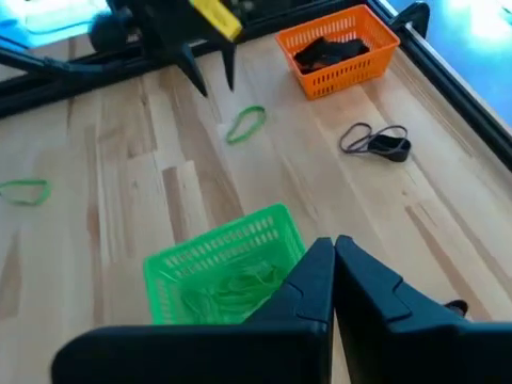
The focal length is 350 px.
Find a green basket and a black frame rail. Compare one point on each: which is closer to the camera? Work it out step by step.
Green basket: at (257, 241), depth ~ 38.3 cm
Black frame rail: at (56, 80), depth ~ 56.3 cm
Depths: 38.3 < 56.3
Closer to the camera: green basket
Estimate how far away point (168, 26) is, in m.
0.293
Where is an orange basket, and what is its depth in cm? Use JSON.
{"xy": [354, 22], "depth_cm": 54.3}
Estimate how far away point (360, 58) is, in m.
0.470
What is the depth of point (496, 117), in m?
0.443
